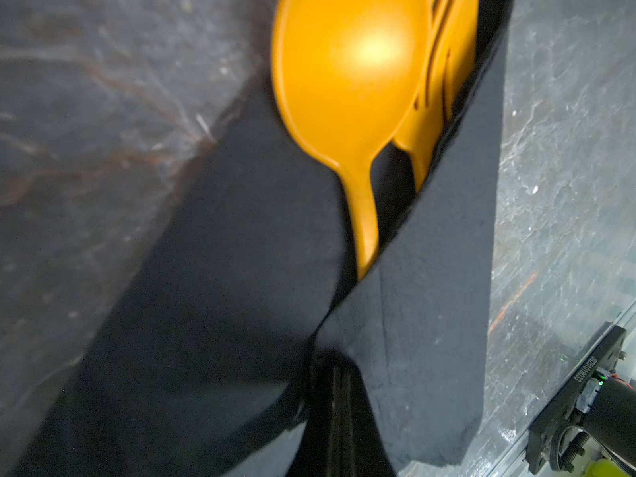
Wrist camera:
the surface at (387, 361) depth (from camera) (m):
0.100
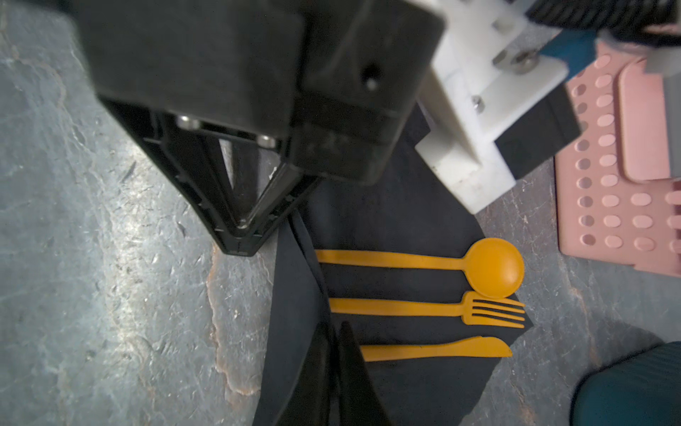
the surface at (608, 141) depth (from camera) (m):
0.184
